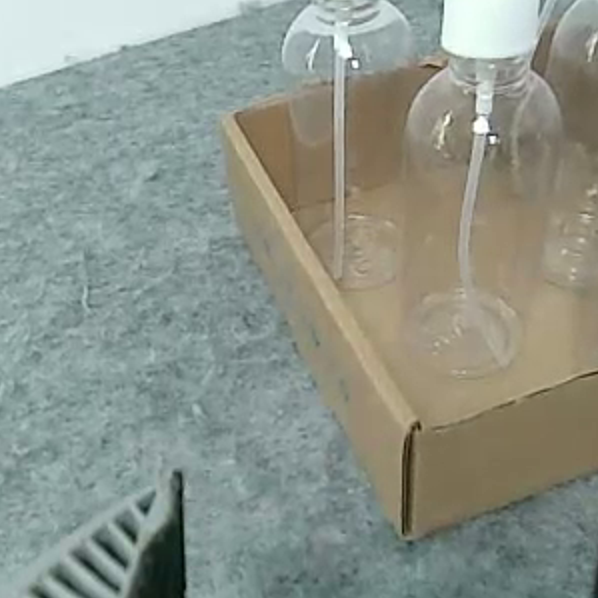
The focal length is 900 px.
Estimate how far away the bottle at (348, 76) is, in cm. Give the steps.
True size: about 3.0 cm
Endpoints: (289, 76), (393, 76)
Size in the image = 393 - 289 = 104 px
Distance from the camera = focal length * true size / size in the image = 900 * 3.0 / 104 = 26.0 cm
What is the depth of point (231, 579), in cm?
23.2
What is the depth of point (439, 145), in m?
0.238
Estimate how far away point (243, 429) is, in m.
0.260
